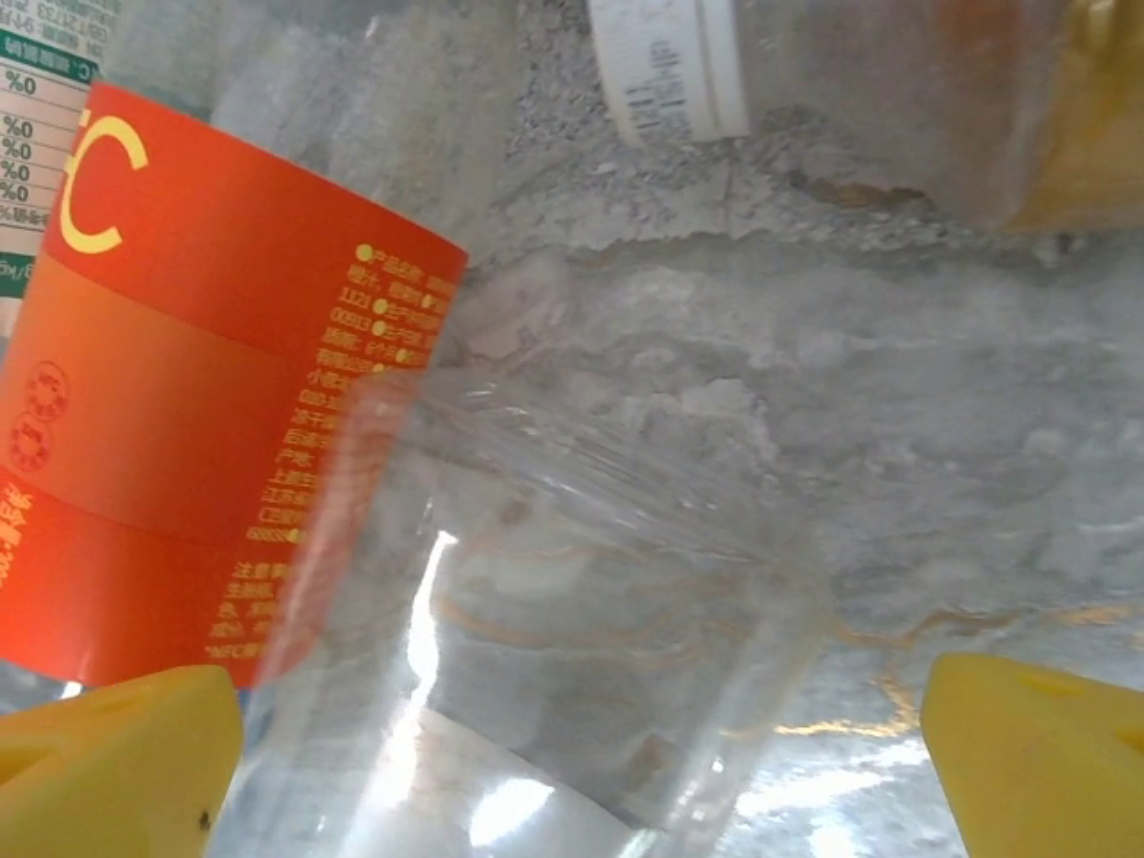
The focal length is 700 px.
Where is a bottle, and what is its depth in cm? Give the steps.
Position in the image: (283, 286)
Edge pixels: (35, 281), (346, 381)
Apparent size = √((346 - 35)² + (381 - 281)²) = 327 px
True size ≈ 4.1 cm
Depth = focal length × true size / apparent size = 700 × 4.1 / 327 = 8.8 cm
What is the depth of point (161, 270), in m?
0.09
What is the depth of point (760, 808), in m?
0.13
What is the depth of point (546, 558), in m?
0.14
